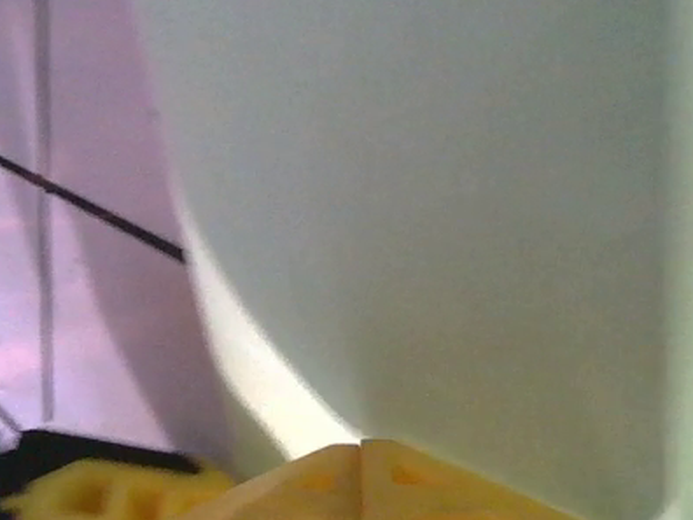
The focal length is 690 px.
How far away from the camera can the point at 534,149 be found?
0.326 ft

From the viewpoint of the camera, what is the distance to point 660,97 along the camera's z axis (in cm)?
8.6

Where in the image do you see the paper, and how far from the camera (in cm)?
[485,184], 10.6 cm

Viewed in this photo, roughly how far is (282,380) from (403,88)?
68mm

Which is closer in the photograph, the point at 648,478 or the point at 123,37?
the point at 648,478

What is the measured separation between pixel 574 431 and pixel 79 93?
0.495 feet

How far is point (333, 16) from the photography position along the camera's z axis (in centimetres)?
12.0

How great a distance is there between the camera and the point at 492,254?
0.352ft

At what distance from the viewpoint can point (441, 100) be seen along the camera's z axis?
108 mm

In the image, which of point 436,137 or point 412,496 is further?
point 436,137

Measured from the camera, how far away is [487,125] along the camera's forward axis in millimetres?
104

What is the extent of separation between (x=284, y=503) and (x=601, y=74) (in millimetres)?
67

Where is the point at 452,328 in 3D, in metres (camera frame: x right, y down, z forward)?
(0.018, 0.011, 0.115)

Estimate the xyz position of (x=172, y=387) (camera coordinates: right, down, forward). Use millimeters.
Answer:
(-45, 33, 178)

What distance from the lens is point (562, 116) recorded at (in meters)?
0.095

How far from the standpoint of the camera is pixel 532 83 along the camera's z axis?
0.097 m

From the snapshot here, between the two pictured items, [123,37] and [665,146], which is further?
[123,37]
